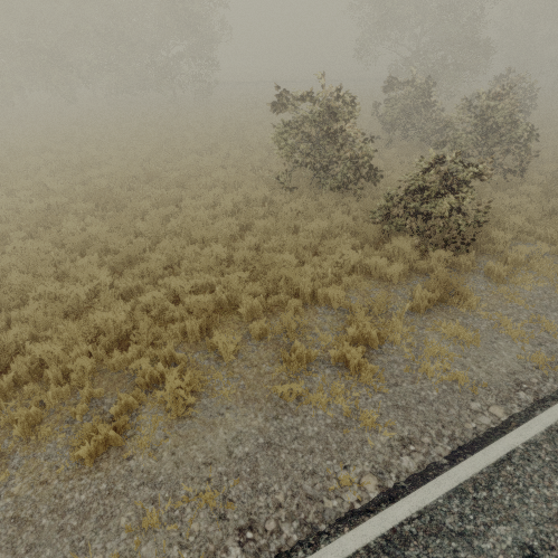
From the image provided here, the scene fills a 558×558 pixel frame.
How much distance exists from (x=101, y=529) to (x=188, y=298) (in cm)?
382

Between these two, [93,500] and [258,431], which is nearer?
[93,500]

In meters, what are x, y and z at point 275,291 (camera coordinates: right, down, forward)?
(-0.09, 0.24, 7.91)

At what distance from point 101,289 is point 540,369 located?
8453mm

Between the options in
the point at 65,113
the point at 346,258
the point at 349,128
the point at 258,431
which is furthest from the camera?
the point at 65,113

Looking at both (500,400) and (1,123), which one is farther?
(1,123)

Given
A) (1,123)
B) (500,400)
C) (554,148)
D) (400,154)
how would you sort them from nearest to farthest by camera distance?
1. (500,400)
2. (400,154)
3. (554,148)
4. (1,123)

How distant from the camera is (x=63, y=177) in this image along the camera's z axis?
1316 centimetres

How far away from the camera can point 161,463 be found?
15.4ft

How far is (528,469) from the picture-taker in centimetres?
477

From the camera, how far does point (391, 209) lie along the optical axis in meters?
9.74

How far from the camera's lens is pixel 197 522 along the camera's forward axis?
165 inches

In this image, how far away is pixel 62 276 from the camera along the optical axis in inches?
324

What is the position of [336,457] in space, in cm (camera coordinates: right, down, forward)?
(72, 228, 491)

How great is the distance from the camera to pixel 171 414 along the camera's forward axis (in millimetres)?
5139

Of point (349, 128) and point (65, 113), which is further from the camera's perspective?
point (65, 113)

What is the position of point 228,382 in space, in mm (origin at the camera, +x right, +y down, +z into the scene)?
(-806, 1603, 5728)

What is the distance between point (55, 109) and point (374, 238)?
2798cm

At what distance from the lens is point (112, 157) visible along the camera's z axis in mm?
15823

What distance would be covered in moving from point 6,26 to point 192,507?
3155 cm

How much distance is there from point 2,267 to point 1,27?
2495cm

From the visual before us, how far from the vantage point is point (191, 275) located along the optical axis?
27.9 feet

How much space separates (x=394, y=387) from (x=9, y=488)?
533 cm
